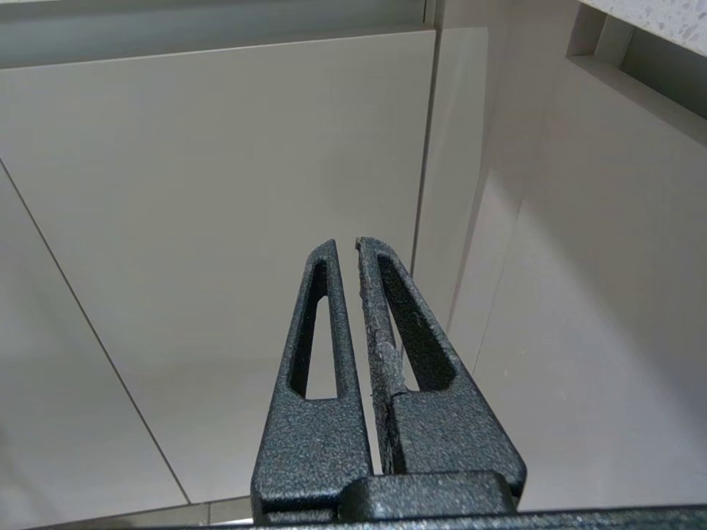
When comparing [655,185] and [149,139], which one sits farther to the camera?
[149,139]

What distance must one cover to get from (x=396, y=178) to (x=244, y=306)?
0.193m

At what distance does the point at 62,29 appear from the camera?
0.290 m

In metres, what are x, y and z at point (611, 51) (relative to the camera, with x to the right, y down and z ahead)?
(0.147, -0.122, 0.281)

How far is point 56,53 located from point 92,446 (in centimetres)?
48.2

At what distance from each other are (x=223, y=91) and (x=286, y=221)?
0.121 metres

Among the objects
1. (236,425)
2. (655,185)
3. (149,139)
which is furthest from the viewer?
(236,425)

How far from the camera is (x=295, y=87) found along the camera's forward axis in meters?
0.329

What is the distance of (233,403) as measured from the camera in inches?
22.34

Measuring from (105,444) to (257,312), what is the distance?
0.304m

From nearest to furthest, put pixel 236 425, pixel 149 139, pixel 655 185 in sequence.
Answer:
pixel 655 185 < pixel 149 139 < pixel 236 425

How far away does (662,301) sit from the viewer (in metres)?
0.244

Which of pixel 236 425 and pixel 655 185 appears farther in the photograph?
pixel 236 425

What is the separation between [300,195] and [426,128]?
112mm

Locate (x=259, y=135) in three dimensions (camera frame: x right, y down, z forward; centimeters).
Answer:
(-7.0, -9.6, 34.7)

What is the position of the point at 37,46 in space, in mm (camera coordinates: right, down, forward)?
(-206, -143, 292)

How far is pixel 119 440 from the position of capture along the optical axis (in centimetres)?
57.6

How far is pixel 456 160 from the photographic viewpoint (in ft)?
1.292

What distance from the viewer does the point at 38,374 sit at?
0.470 metres

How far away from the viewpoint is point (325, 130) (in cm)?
35.4

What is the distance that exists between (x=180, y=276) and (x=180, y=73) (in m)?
0.183

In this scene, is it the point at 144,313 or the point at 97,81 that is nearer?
the point at 97,81

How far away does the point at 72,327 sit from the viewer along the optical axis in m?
0.436
